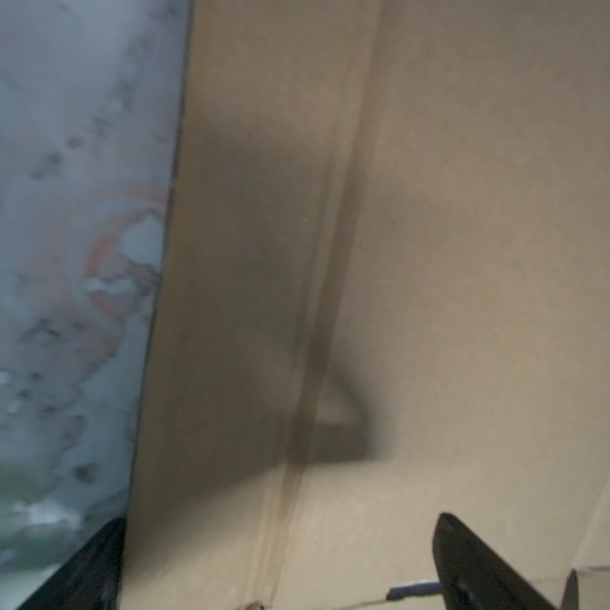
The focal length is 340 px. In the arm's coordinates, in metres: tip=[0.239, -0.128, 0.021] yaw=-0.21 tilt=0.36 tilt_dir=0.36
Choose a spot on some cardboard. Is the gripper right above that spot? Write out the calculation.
Cardboard: at (470, 303)
Spot straight below the gripper: (264, 501)
Offset right in the image ≈ 0.067 m
Offset up in the image ≈ 0.054 m
Image right, in the arm's axes = (cos(yaw), sin(yaw)) = (cos(-0.21), sin(-0.21)) = (0.978, -0.208)
Image up, in the arm's axes = (-sin(yaw), cos(yaw)) = (0.208, 0.978)
Move = offset right × image right + offset up × image up = 0.067 × (0.978, -0.208) + 0.054 × (0.208, 0.978) = (0.077, 0.039) m
Target = tip + move = (0.239, -0.128) + (0.077, 0.039) = (0.316, -0.089) m
Distance to move = √(0.077² + 0.039²) = 0.086 m
Lined up (within 0.02 m)? 0.086 ≥ 0.02, so no
